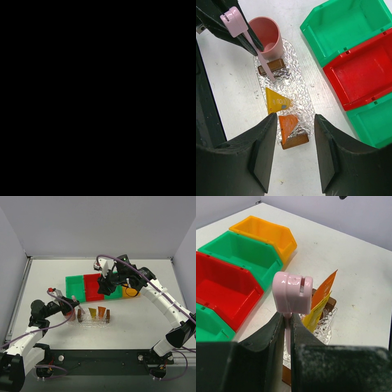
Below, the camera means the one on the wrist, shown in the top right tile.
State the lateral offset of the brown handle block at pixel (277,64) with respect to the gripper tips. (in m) left 0.041 m
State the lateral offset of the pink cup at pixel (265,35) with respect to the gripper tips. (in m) left 0.079 m
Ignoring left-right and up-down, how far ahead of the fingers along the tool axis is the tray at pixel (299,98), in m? about 0.190 m
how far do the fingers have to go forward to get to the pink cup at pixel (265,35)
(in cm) about 29.3 cm
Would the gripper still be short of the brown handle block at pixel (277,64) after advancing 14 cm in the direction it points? yep
